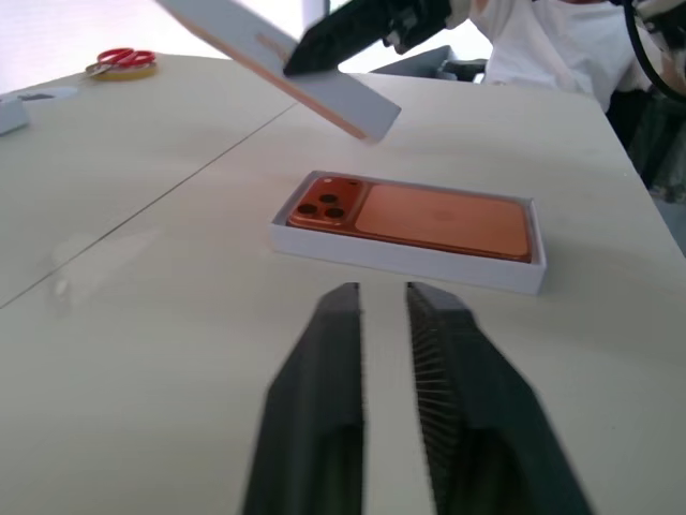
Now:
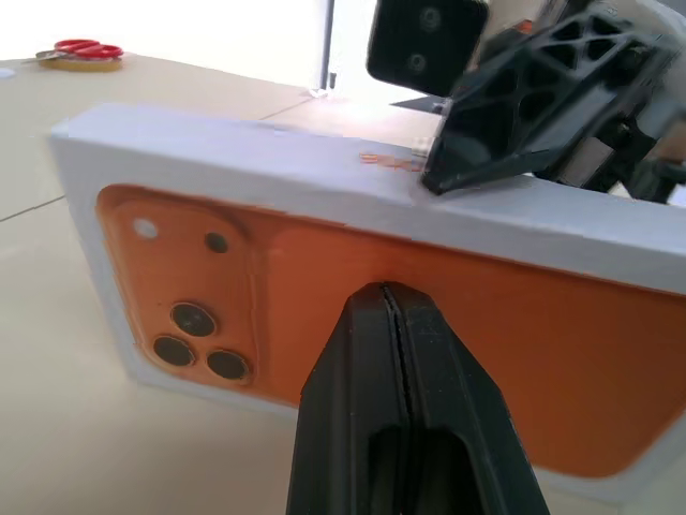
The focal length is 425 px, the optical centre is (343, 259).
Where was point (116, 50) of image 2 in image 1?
[150, 55]
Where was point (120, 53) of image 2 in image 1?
[153, 57]
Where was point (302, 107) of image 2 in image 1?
hidden
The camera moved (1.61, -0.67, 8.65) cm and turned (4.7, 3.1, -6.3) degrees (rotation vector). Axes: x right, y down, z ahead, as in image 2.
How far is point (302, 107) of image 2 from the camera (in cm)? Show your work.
Match in image 1: hidden, so can't triangulate
Estimated depth ≈ 58.0 cm
